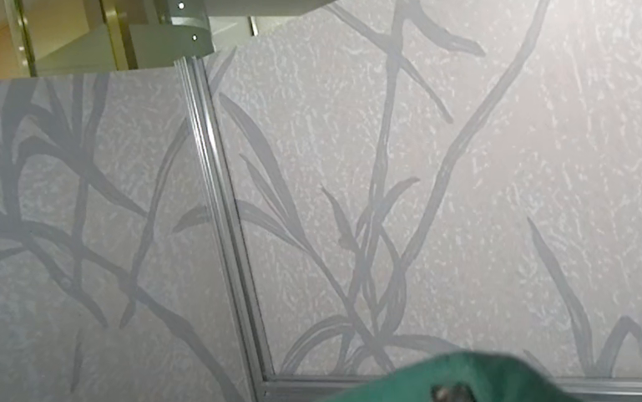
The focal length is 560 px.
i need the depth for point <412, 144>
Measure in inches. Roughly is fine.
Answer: 32 inches.
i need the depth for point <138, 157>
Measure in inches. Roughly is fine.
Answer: 40 inches.
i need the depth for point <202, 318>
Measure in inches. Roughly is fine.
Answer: 42 inches.
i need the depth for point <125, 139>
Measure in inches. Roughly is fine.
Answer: 40 inches.
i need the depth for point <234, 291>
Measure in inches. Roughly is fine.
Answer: 43 inches.
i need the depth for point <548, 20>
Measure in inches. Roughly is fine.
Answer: 24 inches.
